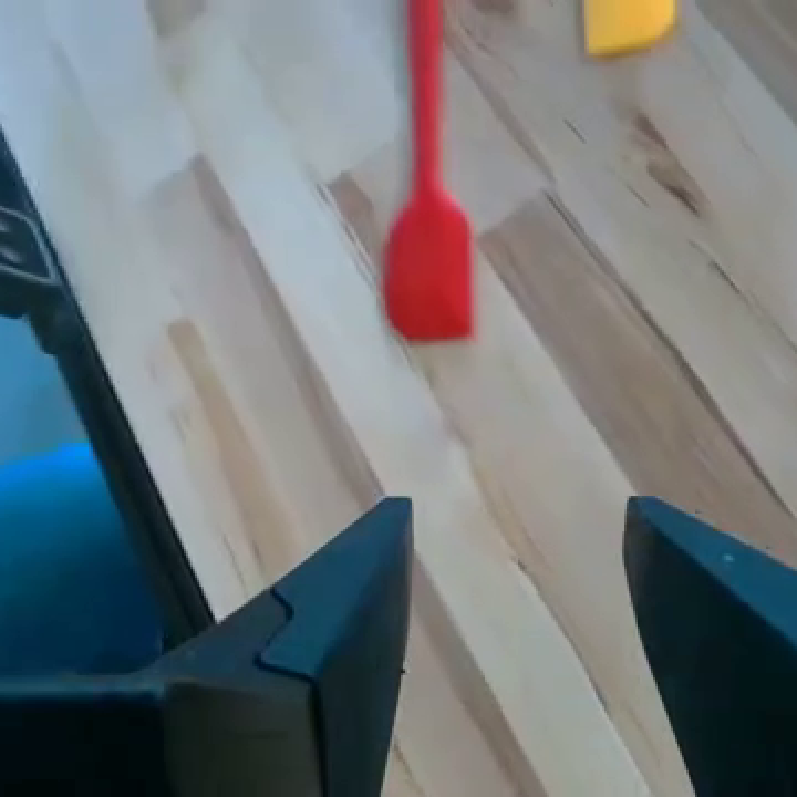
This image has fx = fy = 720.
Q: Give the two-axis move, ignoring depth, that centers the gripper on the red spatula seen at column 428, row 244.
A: 2.5 cm left, 1.0 cm up
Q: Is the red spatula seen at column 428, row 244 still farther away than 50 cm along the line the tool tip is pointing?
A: no
